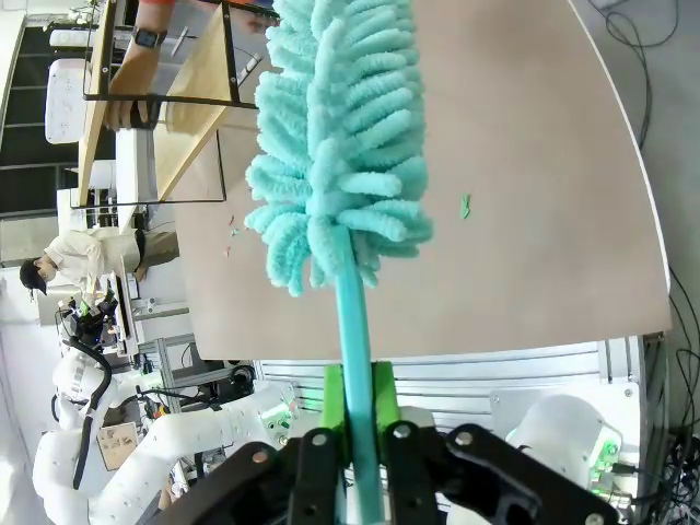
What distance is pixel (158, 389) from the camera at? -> 2297 millimetres.
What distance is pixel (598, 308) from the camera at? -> 329 millimetres.
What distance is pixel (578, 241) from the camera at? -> 345 millimetres.
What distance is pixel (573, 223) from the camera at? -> 347 millimetres.
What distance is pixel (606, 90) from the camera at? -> 295 millimetres.
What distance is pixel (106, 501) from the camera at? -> 709 millimetres.
